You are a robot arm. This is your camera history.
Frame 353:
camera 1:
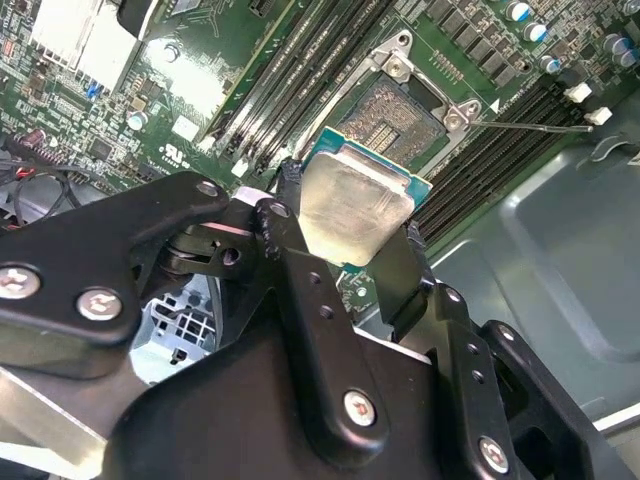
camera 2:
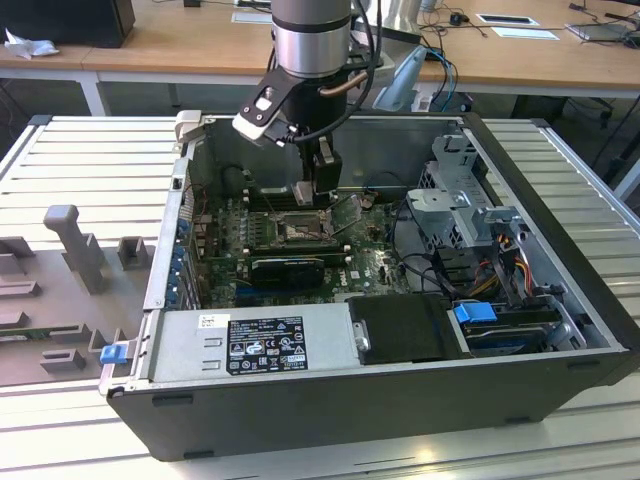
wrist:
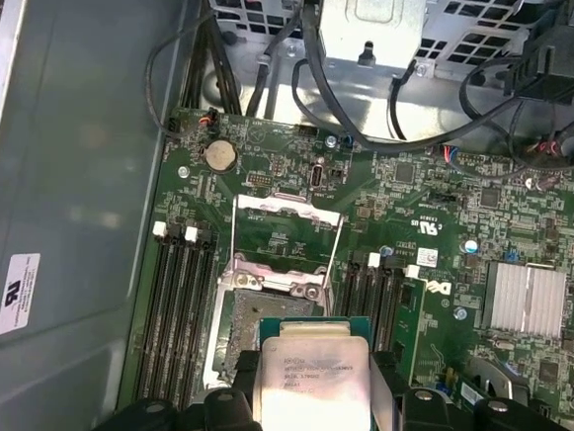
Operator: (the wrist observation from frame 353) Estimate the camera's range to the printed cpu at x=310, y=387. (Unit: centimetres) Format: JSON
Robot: {"result_cm": 15}
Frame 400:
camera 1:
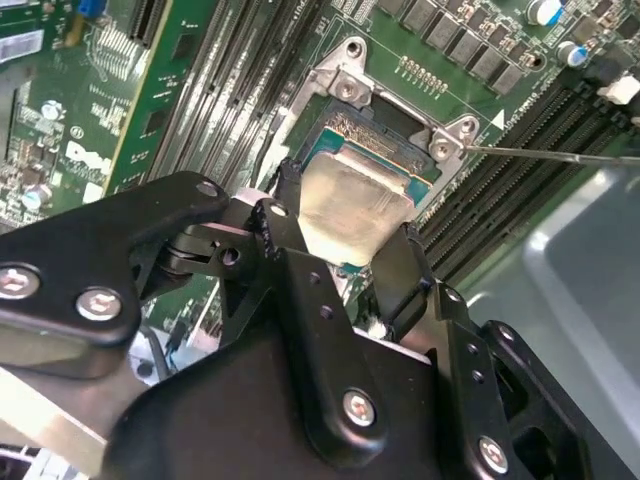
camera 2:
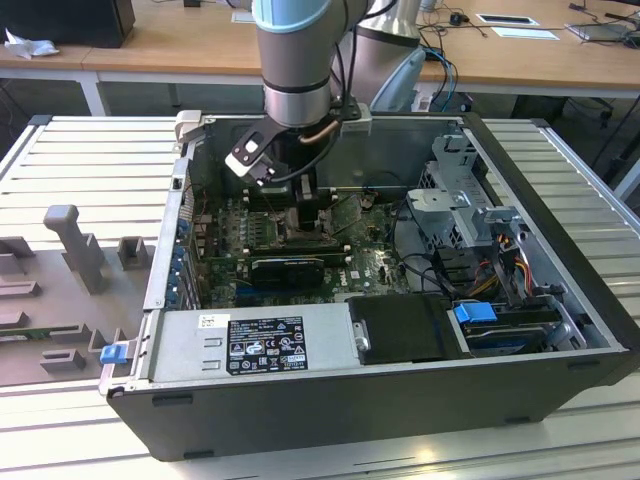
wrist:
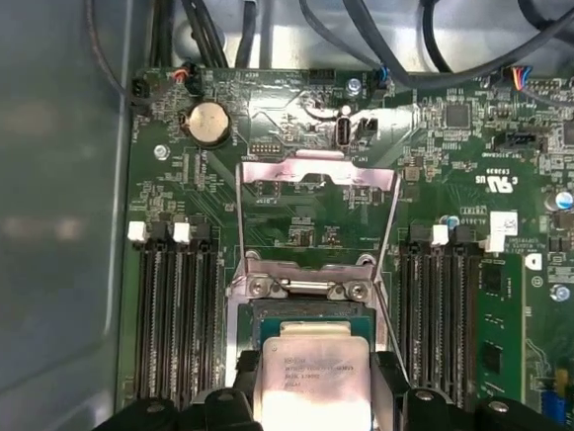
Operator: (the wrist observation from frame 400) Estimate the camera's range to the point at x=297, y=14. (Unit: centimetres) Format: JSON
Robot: {"result_cm": 21}
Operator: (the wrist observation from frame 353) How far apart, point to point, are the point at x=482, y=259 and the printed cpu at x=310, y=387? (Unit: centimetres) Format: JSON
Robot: {"result_cm": 16}
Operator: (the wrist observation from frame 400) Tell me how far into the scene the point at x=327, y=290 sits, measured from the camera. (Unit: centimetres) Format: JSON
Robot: {"result_cm": 17}
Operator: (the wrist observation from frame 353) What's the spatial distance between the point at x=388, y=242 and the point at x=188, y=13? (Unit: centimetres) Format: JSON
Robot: {"result_cm": 21}
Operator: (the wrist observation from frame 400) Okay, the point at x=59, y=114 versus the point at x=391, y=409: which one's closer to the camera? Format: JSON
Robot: {"result": "point at x=391, y=409"}
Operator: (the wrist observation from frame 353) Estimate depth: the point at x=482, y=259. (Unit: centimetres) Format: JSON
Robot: {"result_cm": 25}
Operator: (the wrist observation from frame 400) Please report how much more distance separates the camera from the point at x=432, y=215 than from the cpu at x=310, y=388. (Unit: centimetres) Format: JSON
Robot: {"result_cm": 3}
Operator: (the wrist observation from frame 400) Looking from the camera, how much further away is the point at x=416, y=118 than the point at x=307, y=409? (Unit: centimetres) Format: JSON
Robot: {"result_cm": 4}
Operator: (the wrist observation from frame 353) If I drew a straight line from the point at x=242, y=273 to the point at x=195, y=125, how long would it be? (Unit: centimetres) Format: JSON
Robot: {"result_cm": 10}
